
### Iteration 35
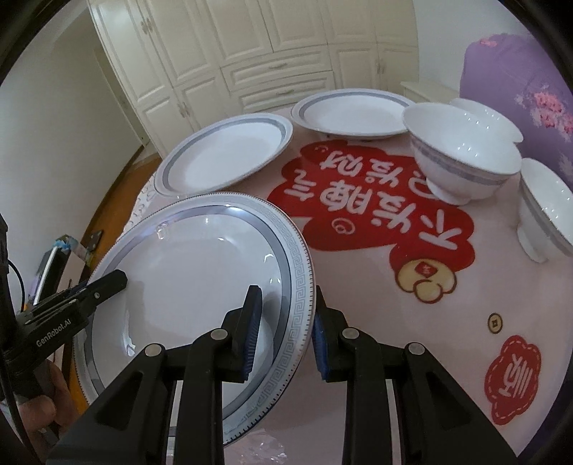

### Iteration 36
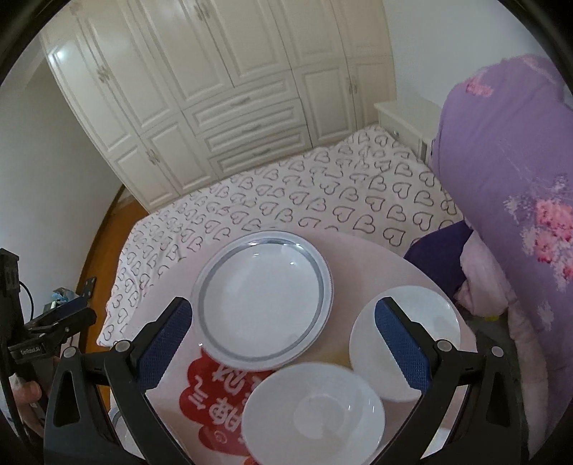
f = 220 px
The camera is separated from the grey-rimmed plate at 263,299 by thirty centimetres.
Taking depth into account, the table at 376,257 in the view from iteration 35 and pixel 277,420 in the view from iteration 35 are thirteen centimetres apart.
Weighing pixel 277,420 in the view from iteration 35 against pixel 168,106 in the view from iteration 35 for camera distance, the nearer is pixel 277,420 in the view from iteration 35.
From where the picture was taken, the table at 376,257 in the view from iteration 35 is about fifteen centimetres away.
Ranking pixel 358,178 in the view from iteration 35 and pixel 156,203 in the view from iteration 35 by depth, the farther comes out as pixel 156,203 in the view from iteration 35.
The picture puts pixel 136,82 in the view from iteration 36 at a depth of ninety-seven centimetres.
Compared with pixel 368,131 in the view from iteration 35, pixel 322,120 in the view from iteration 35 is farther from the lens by four centimetres.
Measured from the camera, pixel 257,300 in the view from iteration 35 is ten centimetres away.
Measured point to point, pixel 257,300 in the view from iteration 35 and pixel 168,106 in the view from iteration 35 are one hundred eighty-four centimetres apart.
